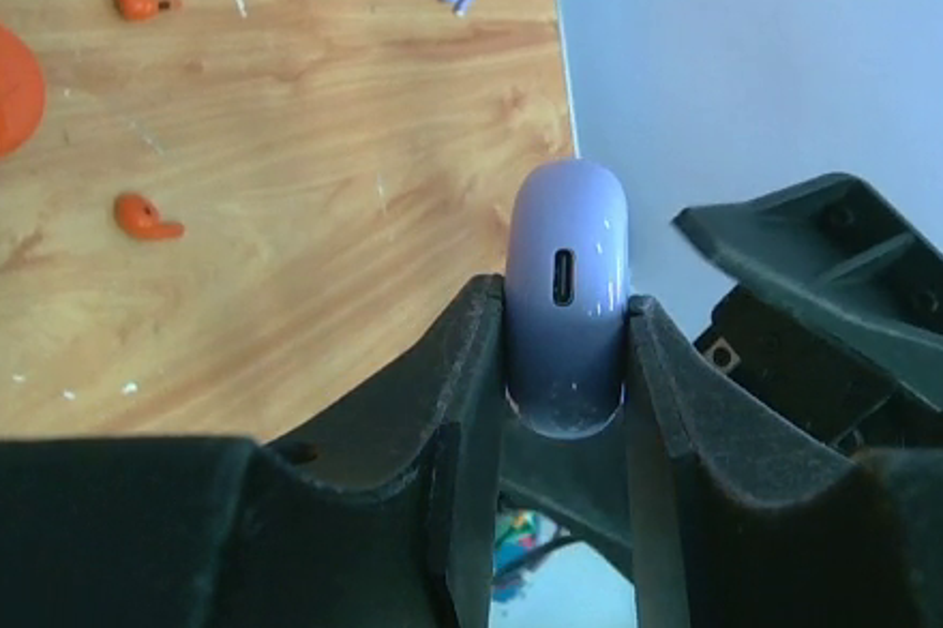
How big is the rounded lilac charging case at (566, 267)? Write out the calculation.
Physical size: about 4.5 cm
Opposite edges: (566, 161), (566, 438)
Size in pixels = 438 - 161 = 277 px
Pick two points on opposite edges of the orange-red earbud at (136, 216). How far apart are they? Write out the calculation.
Physical size: about 2.6 cm
Opposite edges: (116, 202), (168, 239)
Size in pixels = sqrt((168 - 116)^2 + (239 - 202)^2) = 64 px
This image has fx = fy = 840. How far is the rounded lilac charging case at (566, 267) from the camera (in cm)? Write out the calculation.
Distance = focal length * physical size / size in pixels = 840 * 4.5 / 277 = 13.6 cm
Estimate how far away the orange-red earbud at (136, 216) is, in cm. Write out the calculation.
Distance = focal length * physical size / size in pixels = 840 * 2.6 / 64 = 34.1 cm
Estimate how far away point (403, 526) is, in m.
0.061
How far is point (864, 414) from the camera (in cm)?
22.4
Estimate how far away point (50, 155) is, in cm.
30.9
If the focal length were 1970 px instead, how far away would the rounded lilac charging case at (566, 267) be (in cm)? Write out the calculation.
Distance = focal length * physical size / size in pixels = 1970 * 4.5 / 277 = 32.0 cm
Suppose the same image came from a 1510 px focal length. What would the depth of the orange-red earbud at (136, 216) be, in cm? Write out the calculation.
Distance = focal length * physical size / size in pixels = 1510 * 2.6 / 64 = 61.3 cm
